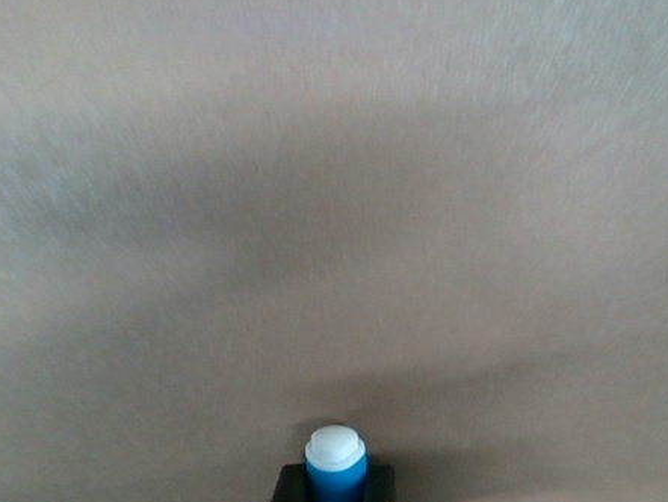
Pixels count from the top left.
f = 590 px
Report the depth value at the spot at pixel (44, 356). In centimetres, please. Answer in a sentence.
The range from the camera to the spot at pixel (44, 356) is 16.3 cm.
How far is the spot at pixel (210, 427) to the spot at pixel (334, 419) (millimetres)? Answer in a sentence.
The segment joining the spot at pixel (210, 427) and the spot at pixel (334, 419) has a length of 35 mm.
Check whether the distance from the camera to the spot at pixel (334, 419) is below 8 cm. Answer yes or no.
no
